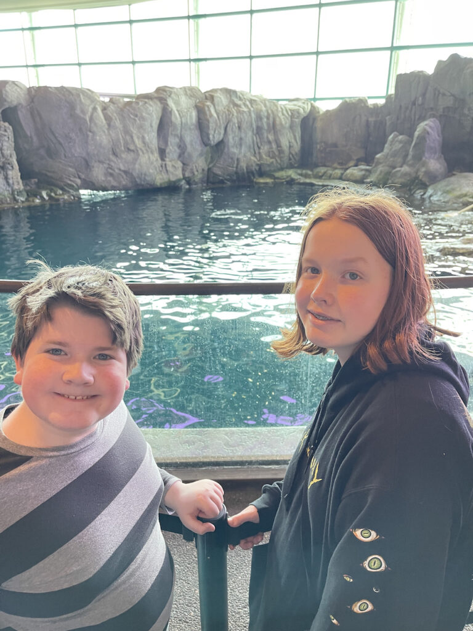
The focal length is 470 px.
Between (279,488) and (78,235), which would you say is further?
(78,235)

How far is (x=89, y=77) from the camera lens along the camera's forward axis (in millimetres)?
18297

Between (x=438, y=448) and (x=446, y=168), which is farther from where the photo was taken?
(x=446, y=168)

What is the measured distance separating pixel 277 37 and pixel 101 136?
8018 mm

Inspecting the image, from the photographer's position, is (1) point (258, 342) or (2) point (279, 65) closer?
(1) point (258, 342)

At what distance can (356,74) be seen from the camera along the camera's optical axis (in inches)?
672

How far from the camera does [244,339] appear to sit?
325cm

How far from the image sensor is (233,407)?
8.51ft

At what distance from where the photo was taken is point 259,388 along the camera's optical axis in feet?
9.30

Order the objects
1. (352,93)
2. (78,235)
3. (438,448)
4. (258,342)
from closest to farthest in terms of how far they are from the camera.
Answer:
(438,448) < (258,342) < (78,235) < (352,93)

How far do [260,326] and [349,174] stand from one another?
43.4 feet

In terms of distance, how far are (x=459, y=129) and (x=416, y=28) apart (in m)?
4.10

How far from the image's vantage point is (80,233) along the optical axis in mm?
9562

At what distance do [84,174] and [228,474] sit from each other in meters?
13.4

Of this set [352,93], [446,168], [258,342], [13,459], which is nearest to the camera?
[13,459]

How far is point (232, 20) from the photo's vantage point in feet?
57.3

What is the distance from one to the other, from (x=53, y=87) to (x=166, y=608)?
14433 mm

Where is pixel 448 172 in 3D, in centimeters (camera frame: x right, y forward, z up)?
(650, 1444, 440)

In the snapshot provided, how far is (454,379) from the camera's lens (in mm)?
659

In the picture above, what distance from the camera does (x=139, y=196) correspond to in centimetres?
1397

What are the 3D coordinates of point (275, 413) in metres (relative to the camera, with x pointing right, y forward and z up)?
(0.22, 2.61, -0.55)

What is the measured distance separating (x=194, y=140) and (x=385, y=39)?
753 centimetres

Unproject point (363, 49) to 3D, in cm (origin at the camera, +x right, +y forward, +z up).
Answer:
(443, 1639, 927)
